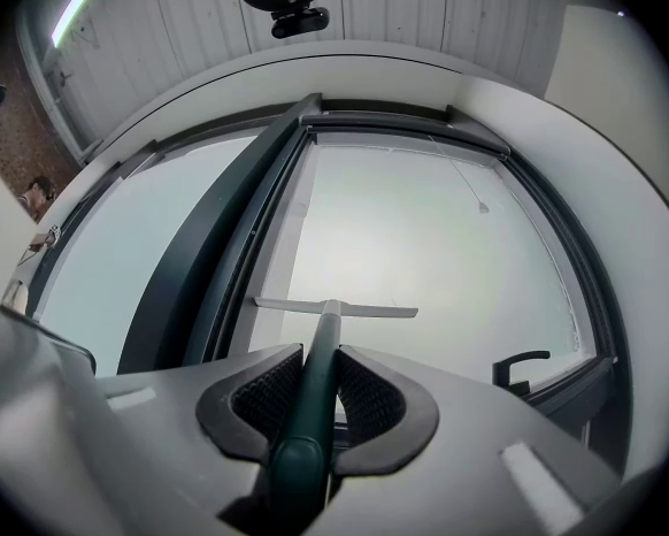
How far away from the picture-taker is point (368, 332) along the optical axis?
23.6cm

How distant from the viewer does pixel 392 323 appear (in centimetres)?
24.2

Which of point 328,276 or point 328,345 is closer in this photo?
point 328,345

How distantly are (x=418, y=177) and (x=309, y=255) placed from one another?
393 mm

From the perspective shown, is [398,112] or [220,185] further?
[398,112]

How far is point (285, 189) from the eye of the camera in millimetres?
334

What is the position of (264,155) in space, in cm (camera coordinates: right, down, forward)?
(-14.2, -23.3, 30.9)

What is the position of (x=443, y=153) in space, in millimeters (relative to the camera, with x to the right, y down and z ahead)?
(396, -409, 508)

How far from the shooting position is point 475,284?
270 millimetres

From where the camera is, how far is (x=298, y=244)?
316 millimetres

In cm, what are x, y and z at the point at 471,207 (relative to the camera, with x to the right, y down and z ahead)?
(36.0, -15.5, 37.9)

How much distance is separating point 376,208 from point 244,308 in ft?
1.050

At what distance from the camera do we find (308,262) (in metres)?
0.296

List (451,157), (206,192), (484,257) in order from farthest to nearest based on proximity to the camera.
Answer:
(451,157)
(484,257)
(206,192)

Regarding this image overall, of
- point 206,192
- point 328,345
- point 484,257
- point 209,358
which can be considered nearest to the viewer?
point 328,345

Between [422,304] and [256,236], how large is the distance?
27.5 cm

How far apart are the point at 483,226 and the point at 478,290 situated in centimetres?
19.2

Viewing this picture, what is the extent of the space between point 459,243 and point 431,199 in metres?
0.139

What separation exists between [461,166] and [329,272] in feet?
2.060

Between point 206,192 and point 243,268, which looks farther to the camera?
point 206,192

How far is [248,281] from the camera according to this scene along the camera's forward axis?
223 mm

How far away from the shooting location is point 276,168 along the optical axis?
32.0 cm

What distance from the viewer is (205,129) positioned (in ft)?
3.079
